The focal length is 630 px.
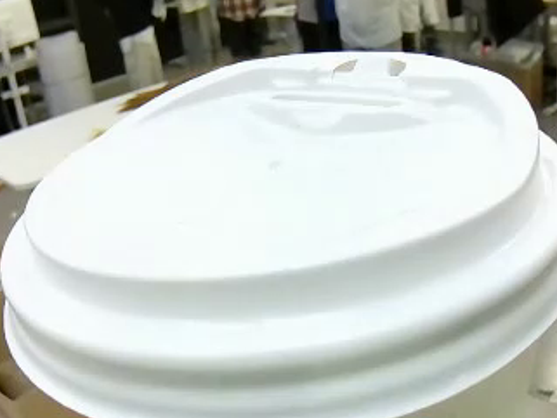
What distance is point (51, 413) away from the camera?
0.65 metres

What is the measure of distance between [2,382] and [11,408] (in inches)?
2.19

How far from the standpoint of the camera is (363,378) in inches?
2.36

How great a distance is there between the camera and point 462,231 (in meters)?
0.06

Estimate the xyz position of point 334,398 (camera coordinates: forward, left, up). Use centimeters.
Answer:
(6.0, -0.5, -1.8)

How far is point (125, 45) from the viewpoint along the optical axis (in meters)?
4.44

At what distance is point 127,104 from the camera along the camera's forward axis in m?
2.08

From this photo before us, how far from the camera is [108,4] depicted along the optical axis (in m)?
4.33

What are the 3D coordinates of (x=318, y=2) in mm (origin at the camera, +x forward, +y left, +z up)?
(3306, -209, 1121)

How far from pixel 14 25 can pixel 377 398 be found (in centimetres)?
533.2

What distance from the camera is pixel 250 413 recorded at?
6.1cm

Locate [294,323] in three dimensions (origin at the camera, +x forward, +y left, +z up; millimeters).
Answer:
(60, -1, -11)

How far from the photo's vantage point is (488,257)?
6.3cm

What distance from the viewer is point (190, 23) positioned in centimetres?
509.4

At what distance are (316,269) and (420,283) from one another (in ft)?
0.04
